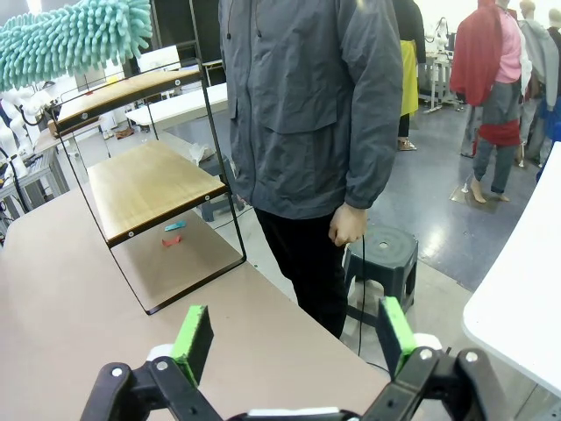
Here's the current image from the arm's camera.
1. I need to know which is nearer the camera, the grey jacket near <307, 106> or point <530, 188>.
the grey jacket near <307, 106>
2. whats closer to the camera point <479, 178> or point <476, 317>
point <476, 317>
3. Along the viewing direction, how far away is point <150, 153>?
around 679 mm
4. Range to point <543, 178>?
around 695 mm
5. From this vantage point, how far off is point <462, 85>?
around 1761 mm
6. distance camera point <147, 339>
around 451 mm
